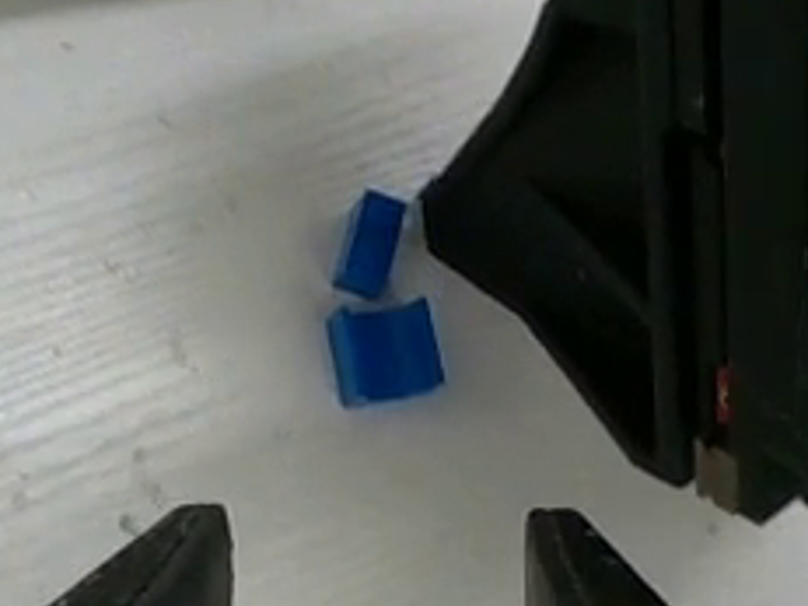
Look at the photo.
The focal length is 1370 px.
How wide should I open the fingers to get around the small blue lego @ 383,348? Give it in cm.
1.8 centimeters
